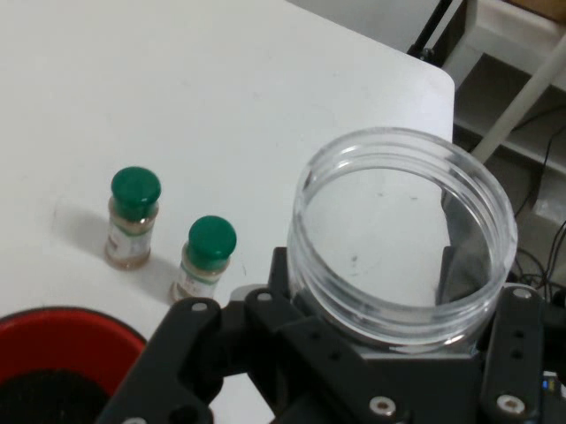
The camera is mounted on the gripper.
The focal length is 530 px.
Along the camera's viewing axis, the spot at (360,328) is 14.0 cm out.
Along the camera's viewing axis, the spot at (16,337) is 36.5 cm out.
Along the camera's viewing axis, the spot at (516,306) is 13.5 cm out.
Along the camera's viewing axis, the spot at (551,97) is 128.6 cm out.
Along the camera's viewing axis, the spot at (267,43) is 72.7 cm out.
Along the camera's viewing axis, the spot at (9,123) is 52.6 cm out.
